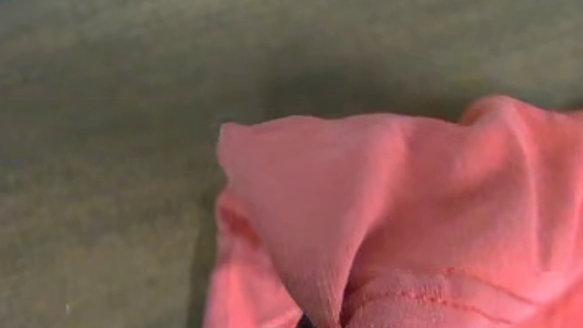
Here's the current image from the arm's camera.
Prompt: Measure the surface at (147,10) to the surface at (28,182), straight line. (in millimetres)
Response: 87 millimetres.

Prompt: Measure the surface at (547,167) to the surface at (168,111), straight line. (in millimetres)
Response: 161 millimetres.

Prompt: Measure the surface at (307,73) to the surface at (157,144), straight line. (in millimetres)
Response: 72 millimetres.

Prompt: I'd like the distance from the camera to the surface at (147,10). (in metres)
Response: 0.241 metres.

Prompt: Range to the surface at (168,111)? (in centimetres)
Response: 23.5 centimetres.

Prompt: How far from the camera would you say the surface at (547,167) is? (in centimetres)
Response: 21.3 centimetres.

